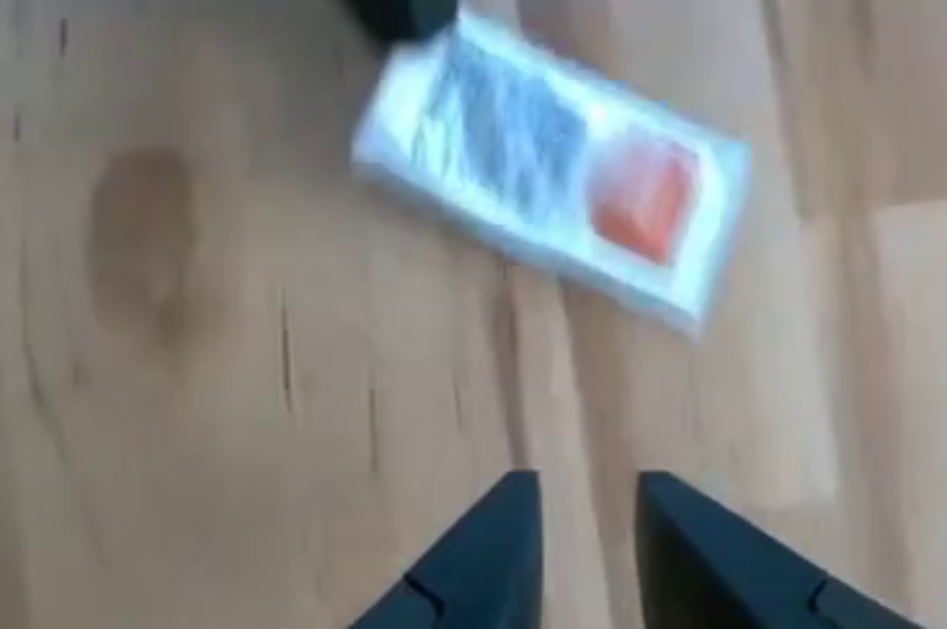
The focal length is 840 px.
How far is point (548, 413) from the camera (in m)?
0.139
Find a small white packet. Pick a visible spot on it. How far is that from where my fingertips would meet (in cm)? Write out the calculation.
Where the fingertips would meet: at (601, 504), depth ≈ 10.9 cm
Small white packet: at (597, 186), depth ≈ 14.2 cm
Ahead = object depth - fingertip depth = 14.2 - 10.9 = 3.3 cm
Right of the fingertips ≈ 0.3 cm
Down from the fingertips ≈ -4.8 cm
Distance = √(ahead² + right² + down²) = √(3.3² + 0.3² + (-4.8)²) = 5.8 cm
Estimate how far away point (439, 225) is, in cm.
13.9
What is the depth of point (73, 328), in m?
0.129
